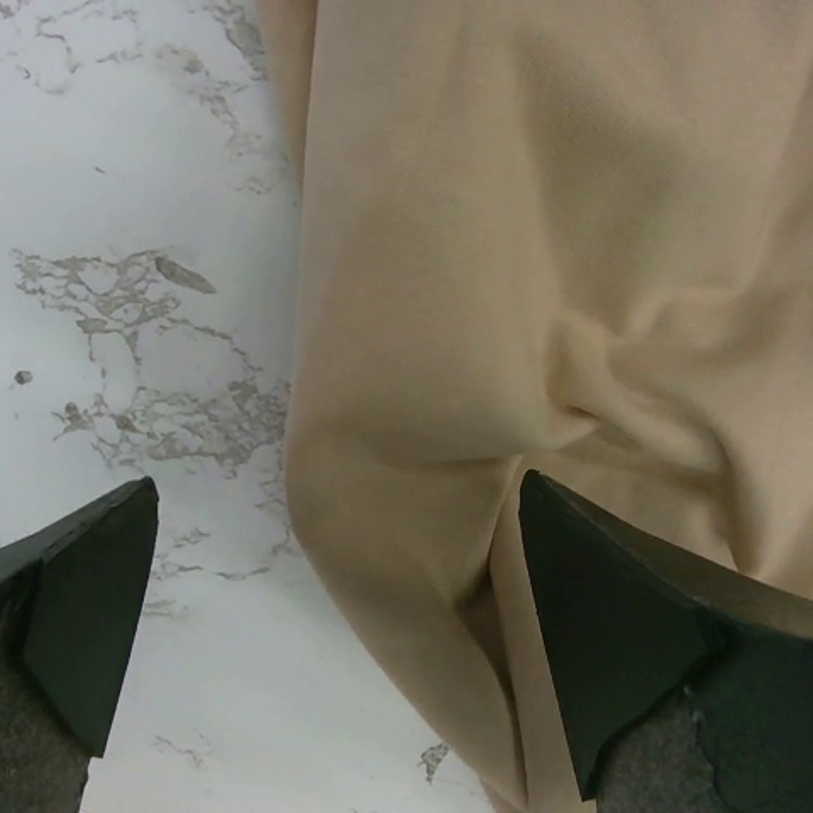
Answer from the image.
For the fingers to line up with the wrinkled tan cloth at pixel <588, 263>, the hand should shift 5 centimeters right.
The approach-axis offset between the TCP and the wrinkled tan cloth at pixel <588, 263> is 3 centimeters.
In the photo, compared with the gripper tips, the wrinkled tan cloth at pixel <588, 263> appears higher.
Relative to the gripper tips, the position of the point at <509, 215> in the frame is higher.
